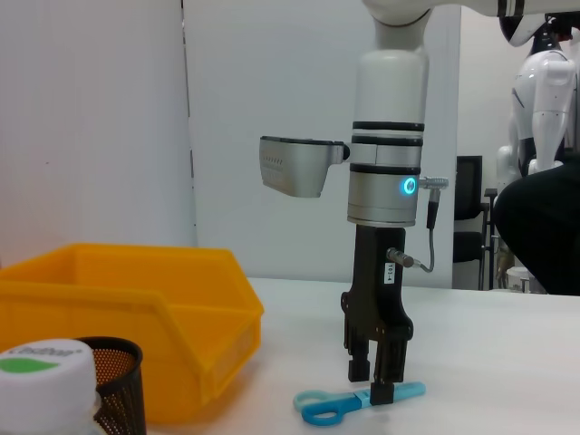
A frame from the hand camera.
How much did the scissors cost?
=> The photo can't show that.
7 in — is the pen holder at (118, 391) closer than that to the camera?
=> no
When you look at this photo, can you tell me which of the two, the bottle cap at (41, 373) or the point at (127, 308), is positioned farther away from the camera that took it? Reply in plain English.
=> Comparing the bottle cap at (41, 373) with the point at (127, 308), the object at greater depth is the point at (127, 308).
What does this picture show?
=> It shows a robot arm with its black gripper at a pair of blue scissors on a white table, near an orange-yellow bin.
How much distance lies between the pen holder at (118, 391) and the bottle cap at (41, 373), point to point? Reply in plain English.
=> The segment joining the pen holder at (118, 391) and the bottle cap at (41, 373) has a length of 6.7 in.
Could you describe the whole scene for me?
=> A white and silver robot arm with a black gripper reaches down to a pair of blue scissors on a white table. To the left are an orange-yellow bin, a black mesh cup and a white container with a green mark on its lid. Pale wall panels stand behind the table, and parts of other equipment are visible at the right.
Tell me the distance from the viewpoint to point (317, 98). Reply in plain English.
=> From the look of it, point (317, 98) is 31.7 in from the camera.
